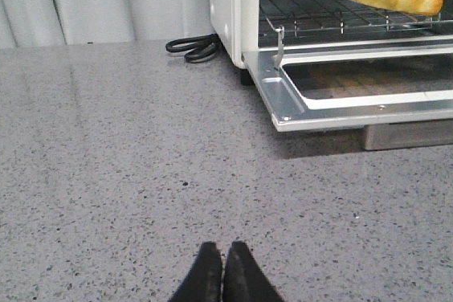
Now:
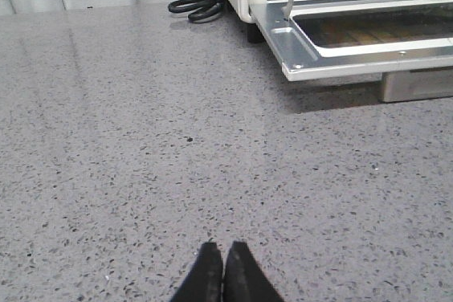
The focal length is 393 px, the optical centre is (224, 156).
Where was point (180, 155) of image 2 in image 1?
[176, 199]
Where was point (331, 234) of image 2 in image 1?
[314, 281]
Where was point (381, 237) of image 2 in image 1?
[360, 285]
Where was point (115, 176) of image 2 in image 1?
[114, 220]
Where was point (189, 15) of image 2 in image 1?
[186, 55]
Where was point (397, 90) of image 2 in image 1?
[377, 140]
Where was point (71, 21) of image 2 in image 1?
[73, 57]
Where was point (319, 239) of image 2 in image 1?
[303, 287]
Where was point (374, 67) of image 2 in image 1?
[356, 120]
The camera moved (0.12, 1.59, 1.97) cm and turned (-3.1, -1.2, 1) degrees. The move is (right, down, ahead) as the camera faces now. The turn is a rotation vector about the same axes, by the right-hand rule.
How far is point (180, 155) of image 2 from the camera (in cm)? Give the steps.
In image 1: (176, 199)
Lens distortion: small
Without the rotation = (176, 199) rotated by (3.1, 1.2, -1) degrees = (185, 178)
Shift in y = 178 - 155 = 23 px
Pixels from centre = 178 - 156 = 22 px
Depth = (focal length * move down - pixels from centre * move ahead) / shift = (393 * 1.59 - 22 * 1.97) / 23 = (624.87 - 43.34) / 23 = 581.53 / 23 = 25.3 cm
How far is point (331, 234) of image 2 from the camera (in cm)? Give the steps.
In image 1: (314, 281)
Lens distortion: small
Without the rotation = (314, 281) rotated by (3.1, 1.2, -1) degrees = (323, 257)
Shift in y = 257 - 234 = 23 px
Pixels from centre = 257 - 156 = 101 px
Depth = (focal length * move down - pixels from centre * move ahead) / shift = (393 * 1.59 - 101 * 1.97) / 23 = (624.87 - 198.97) / 23 = 425.9 / 23 = 18.5 cm
